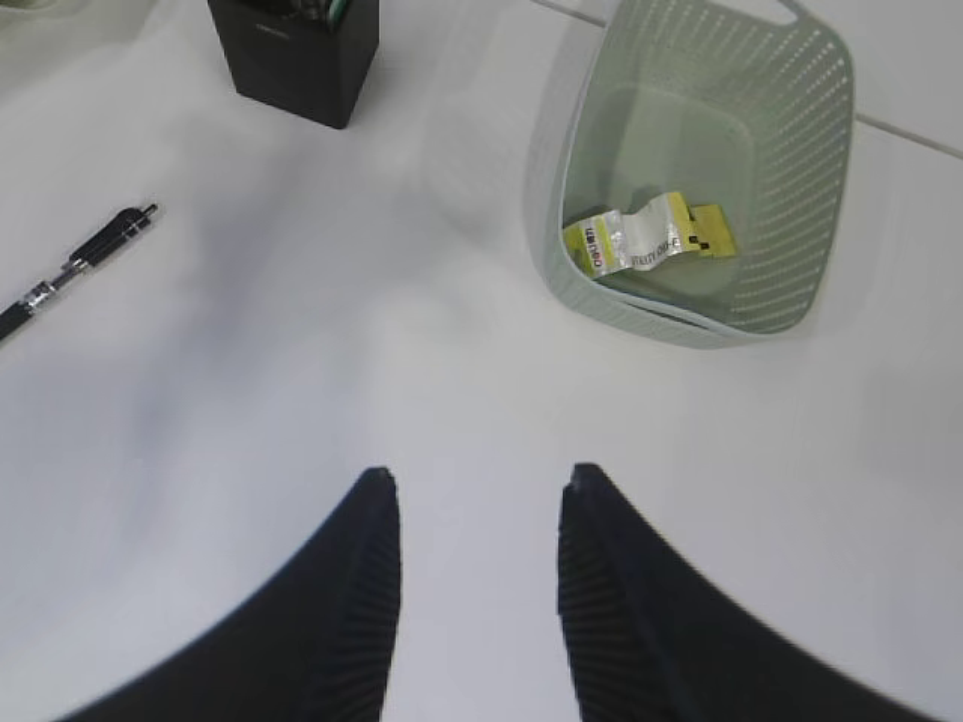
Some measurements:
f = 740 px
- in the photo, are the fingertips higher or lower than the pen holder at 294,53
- In the photo, the fingertips appear lower than the pen holder at 294,53.
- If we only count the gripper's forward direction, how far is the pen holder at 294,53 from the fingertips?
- It's 14 in.
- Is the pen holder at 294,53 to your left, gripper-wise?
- yes
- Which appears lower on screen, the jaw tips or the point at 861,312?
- In the image, the jaw tips appear lower than the point at 861,312.
